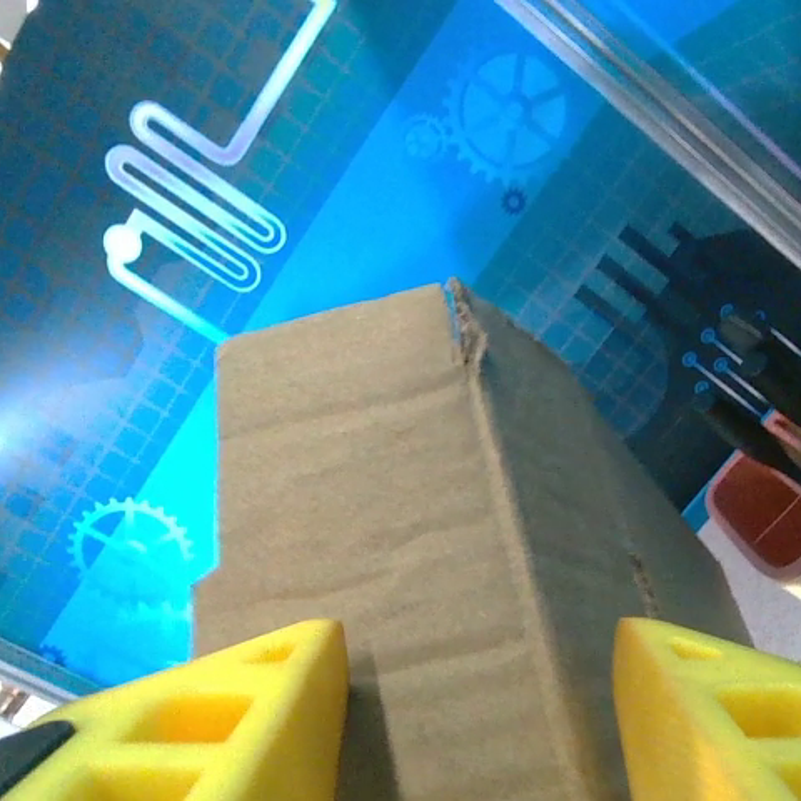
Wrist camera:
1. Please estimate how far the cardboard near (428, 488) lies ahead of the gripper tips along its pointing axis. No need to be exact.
That'd be 0.03 m.
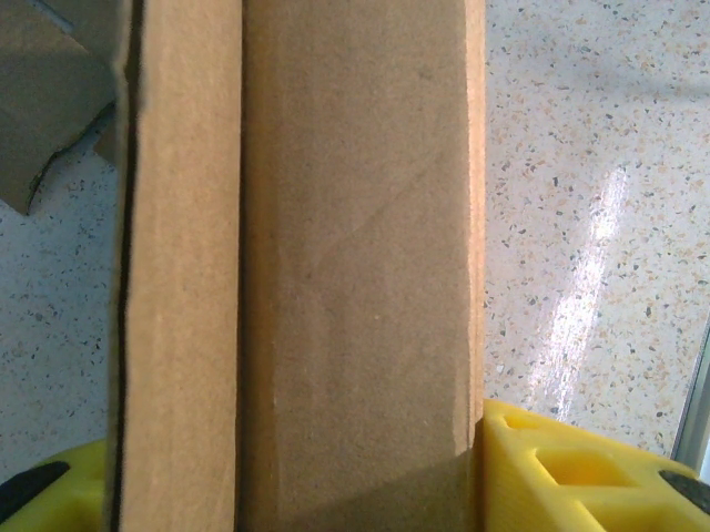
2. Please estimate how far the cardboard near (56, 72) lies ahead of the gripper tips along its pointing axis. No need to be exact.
That'd be 0.20 m.
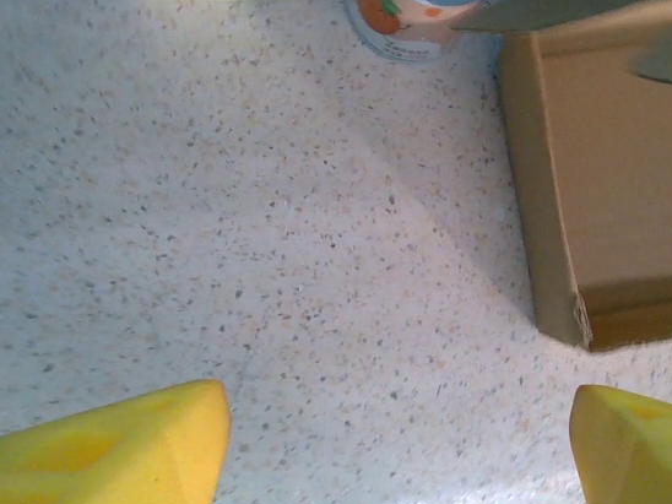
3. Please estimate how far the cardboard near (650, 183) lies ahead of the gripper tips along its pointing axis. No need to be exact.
That'd be 0.21 m.
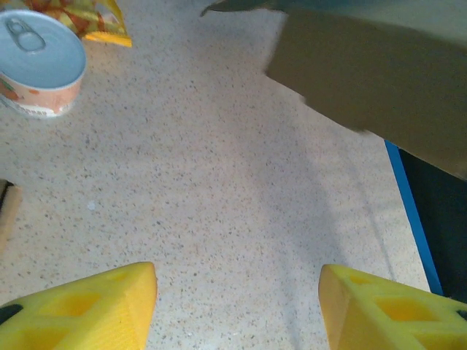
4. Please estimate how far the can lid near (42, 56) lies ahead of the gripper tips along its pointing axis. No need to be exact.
That'd be 0.19 m.
